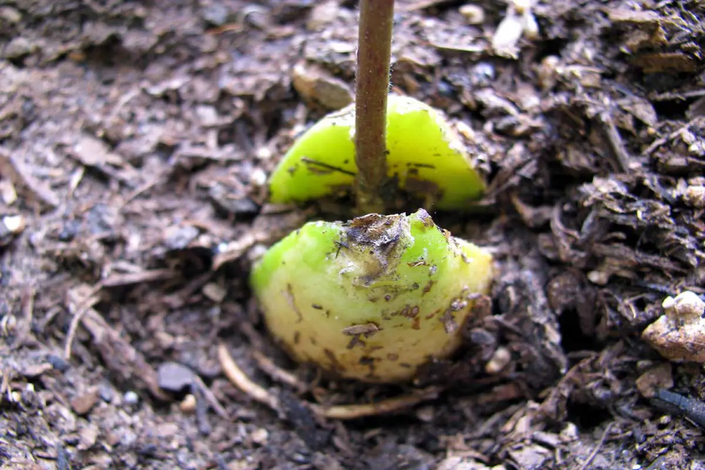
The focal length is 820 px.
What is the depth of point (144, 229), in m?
0.132
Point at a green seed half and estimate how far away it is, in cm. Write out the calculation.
Location: (371, 294)
Edges: (259, 300), (487, 285)
Span in pixels = √((487 - 259)² + (300 - 285)²) = 228 px
True span ≈ 3.1 cm
Distance from the camera = focal length · true span / span in pixels = 820 · 3.1 / 228 = 11.1 cm
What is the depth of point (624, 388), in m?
0.110
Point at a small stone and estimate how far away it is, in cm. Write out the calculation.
Location: (321, 87)
Edges: (293, 71), (351, 102)
Span in pixels = √((351 - 293)² + (102 - 71)²) = 66 px
True span ≈ 1.1 cm
Distance from the camera = focal length · true span / span in pixels = 820 · 1.1 / 66 = 13.7 cm
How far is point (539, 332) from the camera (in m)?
0.116
